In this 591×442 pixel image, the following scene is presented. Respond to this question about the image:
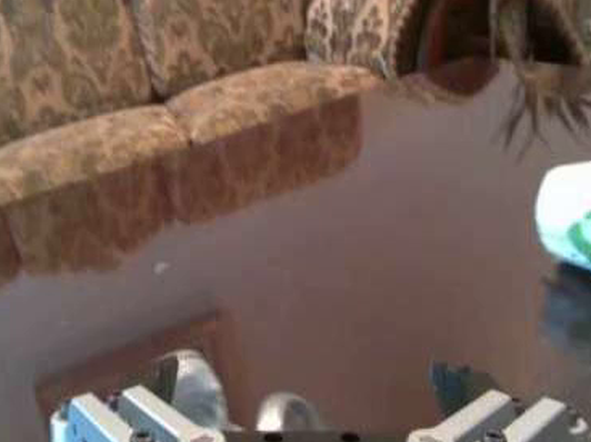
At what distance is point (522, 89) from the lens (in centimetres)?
73.9

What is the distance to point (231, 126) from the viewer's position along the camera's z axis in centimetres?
118.3

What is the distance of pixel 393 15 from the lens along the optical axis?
1292mm

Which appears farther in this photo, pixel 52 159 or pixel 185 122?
pixel 185 122

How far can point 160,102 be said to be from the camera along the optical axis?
1.661m

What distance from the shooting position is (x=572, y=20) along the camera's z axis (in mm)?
1154

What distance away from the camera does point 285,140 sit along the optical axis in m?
0.742

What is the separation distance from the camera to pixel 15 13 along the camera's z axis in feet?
4.934

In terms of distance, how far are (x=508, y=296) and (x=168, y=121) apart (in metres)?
1.099

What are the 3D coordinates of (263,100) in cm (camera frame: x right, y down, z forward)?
(-8.0, -21.7, 124.4)

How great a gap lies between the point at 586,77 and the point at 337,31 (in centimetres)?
91.4

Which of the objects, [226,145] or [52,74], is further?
[52,74]

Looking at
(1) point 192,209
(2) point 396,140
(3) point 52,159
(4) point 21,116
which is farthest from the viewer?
(4) point 21,116

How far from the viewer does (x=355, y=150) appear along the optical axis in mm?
646

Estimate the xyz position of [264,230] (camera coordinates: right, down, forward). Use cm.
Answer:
(-3.0, 0.6, 48.2)

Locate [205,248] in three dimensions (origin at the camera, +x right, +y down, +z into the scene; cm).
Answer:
(-8.3, 1.8, 47.0)

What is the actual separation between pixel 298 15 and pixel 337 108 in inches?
39.09

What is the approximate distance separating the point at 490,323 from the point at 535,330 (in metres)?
0.024

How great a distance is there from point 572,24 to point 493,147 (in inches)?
29.18

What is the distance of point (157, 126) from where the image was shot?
1.240 metres

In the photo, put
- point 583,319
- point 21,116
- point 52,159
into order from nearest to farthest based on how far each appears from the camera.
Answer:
point 583,319, point 52,159, point 21,116

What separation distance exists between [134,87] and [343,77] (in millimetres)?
696

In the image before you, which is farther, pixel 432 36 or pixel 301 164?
pixel 432 36
